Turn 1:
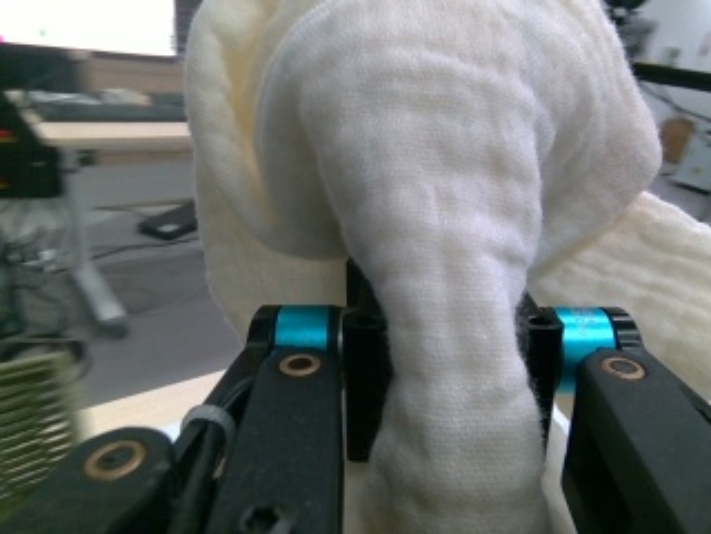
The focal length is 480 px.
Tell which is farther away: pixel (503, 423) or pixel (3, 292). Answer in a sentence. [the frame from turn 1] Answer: Pixel (3, 292) is deeper.
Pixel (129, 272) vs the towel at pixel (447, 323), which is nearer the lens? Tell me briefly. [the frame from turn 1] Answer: Looks like the towel at pixel (447, 323).
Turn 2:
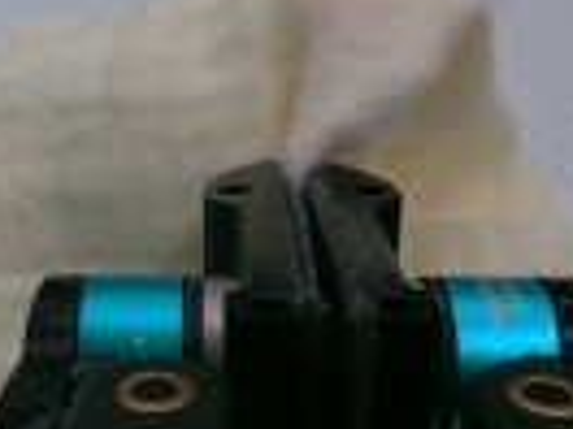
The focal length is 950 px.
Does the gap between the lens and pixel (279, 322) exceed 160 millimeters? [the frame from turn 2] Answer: nope
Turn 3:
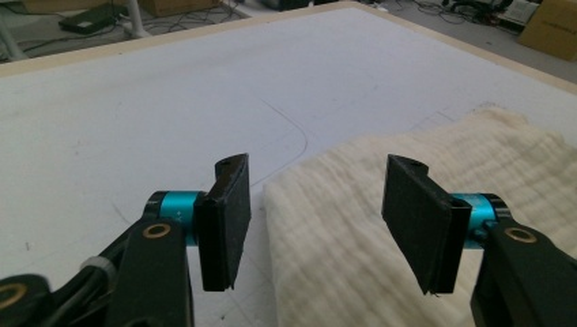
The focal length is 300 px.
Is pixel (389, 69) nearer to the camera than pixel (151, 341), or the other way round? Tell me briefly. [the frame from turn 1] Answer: Should be pixel (389, 69).
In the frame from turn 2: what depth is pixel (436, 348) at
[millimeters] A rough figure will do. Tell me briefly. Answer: Roughly 81 millimeters.
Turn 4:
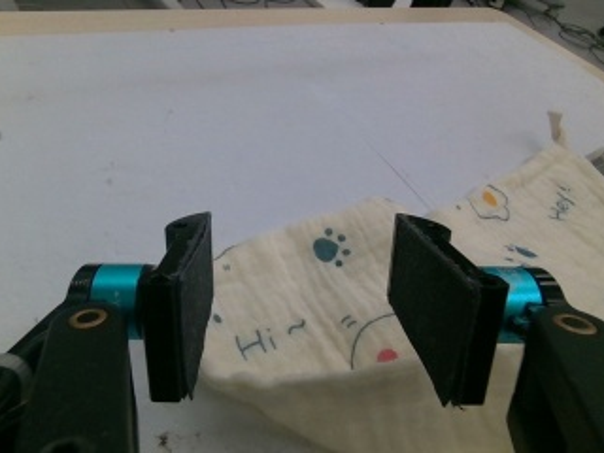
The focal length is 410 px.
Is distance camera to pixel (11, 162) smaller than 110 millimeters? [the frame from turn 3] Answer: nope
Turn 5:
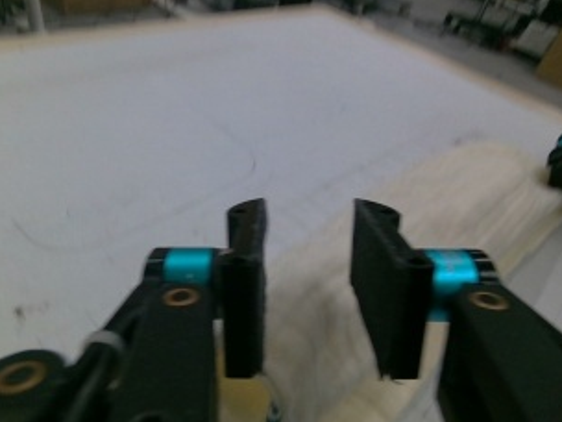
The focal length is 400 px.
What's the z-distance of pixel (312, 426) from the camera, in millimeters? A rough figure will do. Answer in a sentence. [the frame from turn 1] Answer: I'd estimate 62 millimeters.
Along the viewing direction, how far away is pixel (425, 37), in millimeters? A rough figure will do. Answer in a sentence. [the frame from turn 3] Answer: It's 449 millimeters away.
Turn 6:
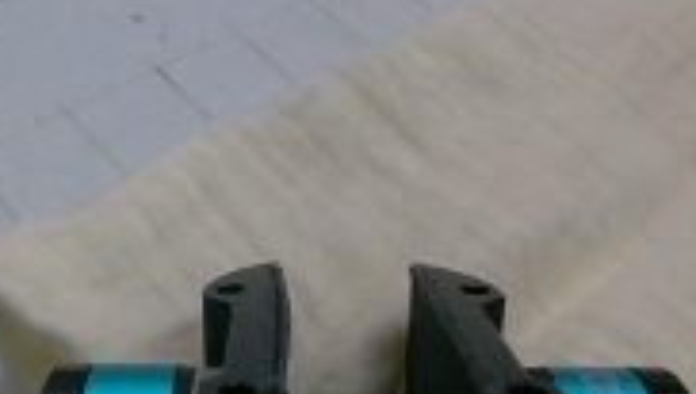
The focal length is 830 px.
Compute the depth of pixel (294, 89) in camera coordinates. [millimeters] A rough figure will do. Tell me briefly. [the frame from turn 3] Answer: 296 millimeters, roughly.
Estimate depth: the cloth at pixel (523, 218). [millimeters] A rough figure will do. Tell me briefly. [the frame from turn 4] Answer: Around 246 millimeters.
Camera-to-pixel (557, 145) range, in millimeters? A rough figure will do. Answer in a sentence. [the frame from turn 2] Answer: I'd say 207 millimeters.
